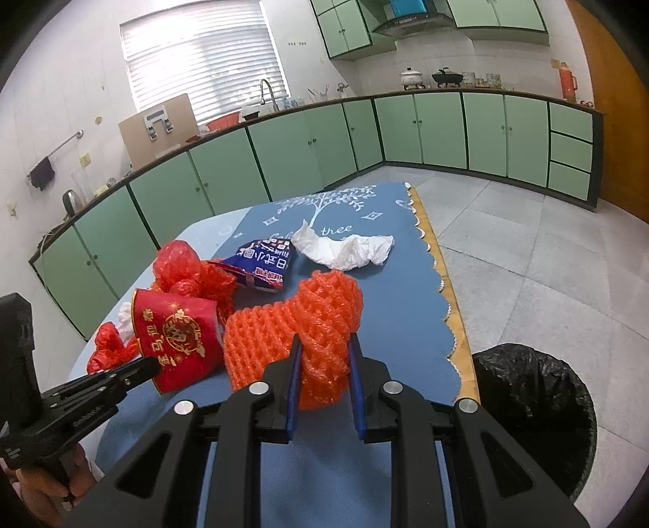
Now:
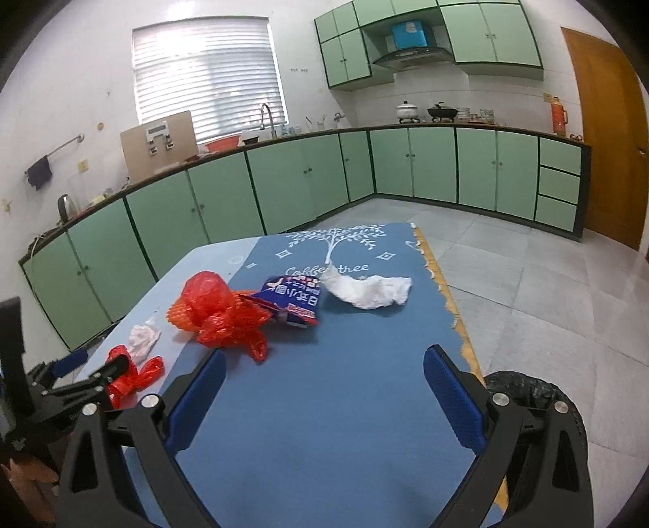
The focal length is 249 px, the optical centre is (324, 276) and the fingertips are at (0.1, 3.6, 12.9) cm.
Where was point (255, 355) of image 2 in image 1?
[222, 322]
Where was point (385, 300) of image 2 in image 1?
[359, 260]
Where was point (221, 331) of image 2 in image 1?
[186, 297]
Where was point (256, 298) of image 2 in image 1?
[225, 264]
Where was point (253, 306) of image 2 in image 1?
[219, 271]
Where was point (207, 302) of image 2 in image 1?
[174, 269]
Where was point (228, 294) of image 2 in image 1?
[196, 261]
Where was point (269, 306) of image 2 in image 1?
[236, 271]
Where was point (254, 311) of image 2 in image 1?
[218, 276]
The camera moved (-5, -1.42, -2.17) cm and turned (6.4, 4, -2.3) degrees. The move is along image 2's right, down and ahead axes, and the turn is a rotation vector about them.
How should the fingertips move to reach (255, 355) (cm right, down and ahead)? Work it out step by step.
Same point in image 1: (222, 322)
Lens distortion: small
Without the rotation = (222, 322) rotated by (-6.4, -4, 2.3) degrees = (195, 349)
Disparity in x = 195 - 255 = -60 px
Pixels from centre = 195 - 324 = -129 px
Depth = (focal length · move right - pixels from centre · move ahead) / disparity = (249 · (-5) - (-129) · (-2.17)) / (-60) = (-1245 - 279.93) / (-60) = -1524.93 / (-60) = 25.4 cm
Right of the camera ≈ -7.5 cm
Down from the camera ≈ 8.6 cm
Offset = (right, down, depth) - fingertips = (-7.5, 8.6, 25.4) - (0.1, 3.6, 12.9) = (-7.6, 5.0, 12.5) cm
Between the fingers? no
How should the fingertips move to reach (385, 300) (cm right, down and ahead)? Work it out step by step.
Same point in image 1: (359, 260)
Lens distortion: small
Without the rotation = (359, 260) rotated by (-6.4, -4, 2.3) degrees = (341, 289)
Disparity in x = 341 - 385 = -44 px
Pixels from centre = 341 - 324 = 17 px
Depth = (focal length · move right - pixels from centre · move ahead) / disparity = (249 · (-5) - 17 · (-2.17)) / (-44) = (-1245 - (-36.89)) / (-44) = -1208.11 / (-44) = 27.5 cm
Right of the camera = (x - centre x) · depth / focal length = (385 - 324) · 27.5 / 249 = 6.7 cm
Down from the camera = (y - centre y) · depth / focal length = (300 - 276) · 27.5 / 249 = 2.7 cm
Offset = (right, down, depth) - fingertips = (6.7, 2.7, 27.5) - (0.1, 3.6, 12.9) = (6.6, -0.9, 14.6) cm
Between the fingers? no
